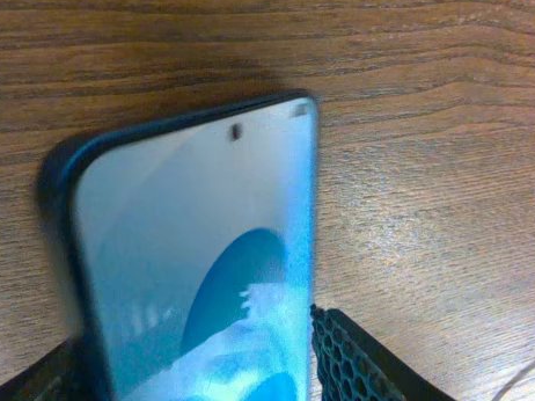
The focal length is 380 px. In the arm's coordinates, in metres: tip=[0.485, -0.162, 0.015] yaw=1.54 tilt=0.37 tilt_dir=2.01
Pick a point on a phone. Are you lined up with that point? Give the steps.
Phone: pixel (177, 196)
Going straight down, the gripper lands at: (229, 326)
Gap right in the picture: about -0.012 m
Gap up in the picture: about 0.036 m
Picture right, in the arm's axes = (cos(yaw), sin(yaw)) = (cos(1.54), sin(1.54)) = (0.031, 1.000)
Picture up, in the arm's axes = (-sin(yaw), cos(yaw)) = (-1.000, 0.031)
Move = gap right * picture right + gap up * picture up = -0.012 * (0.031, 1.000) + 0.036 * (-1.000, 0.031) = (-0.036, -0.011) m
Goal = tip + move = (0.485, -0.162) + (-0.036, -0.011) = (0.449, -0.173) m
Length of the move = sqrt((-0.036)^2 + (-0.011)^2) = 0.038 m
Lined up (within 0.02 m)? 0.038 >= 0.02, so no
